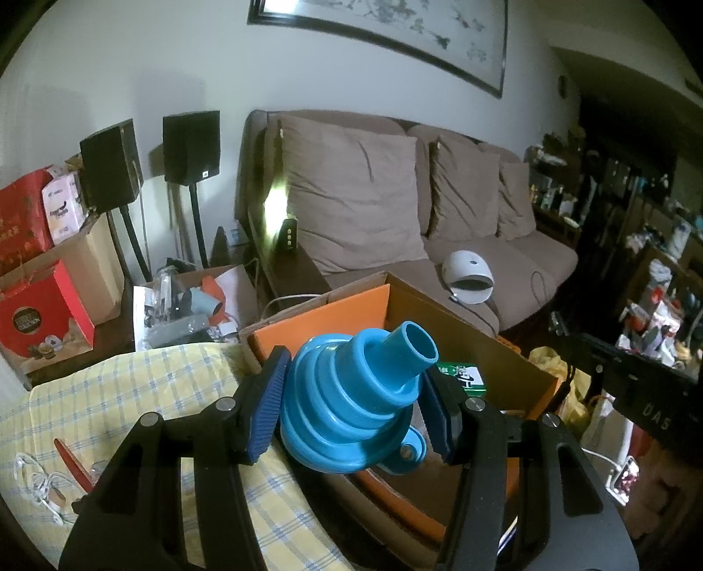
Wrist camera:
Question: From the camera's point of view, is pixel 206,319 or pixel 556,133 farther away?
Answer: pixel 556,133

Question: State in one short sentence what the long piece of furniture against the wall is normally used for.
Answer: It is used for sitting or lounging on.

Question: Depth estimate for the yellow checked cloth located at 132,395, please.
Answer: roughly 24.1 cm

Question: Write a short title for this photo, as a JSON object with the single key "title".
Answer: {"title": "Robot Gripper at Work in a Cluttered Living Room"}

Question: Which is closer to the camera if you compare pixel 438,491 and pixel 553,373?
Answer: pixel 438,491

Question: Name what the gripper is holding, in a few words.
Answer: A blue collapsible funnel

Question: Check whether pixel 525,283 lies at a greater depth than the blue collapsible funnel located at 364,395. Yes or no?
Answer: yes

